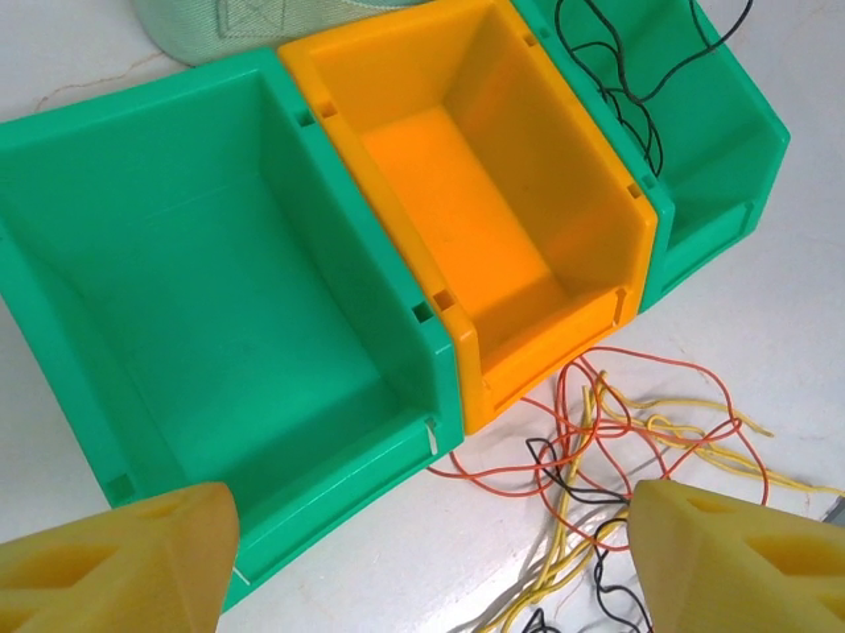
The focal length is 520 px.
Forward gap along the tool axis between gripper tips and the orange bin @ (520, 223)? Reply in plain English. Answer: The approach depth from the fingertips to the orange bin @ (520, 223) is about 23.1 cm.
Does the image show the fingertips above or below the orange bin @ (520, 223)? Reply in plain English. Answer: The fingertips appear below the orange bin @ (520, 223) in the image.
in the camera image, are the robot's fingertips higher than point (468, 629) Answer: Yes.
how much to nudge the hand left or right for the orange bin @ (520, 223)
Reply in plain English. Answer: The lateral move that lines the hand up with the orange bin @ (520, 223) is 5.4 cm right.
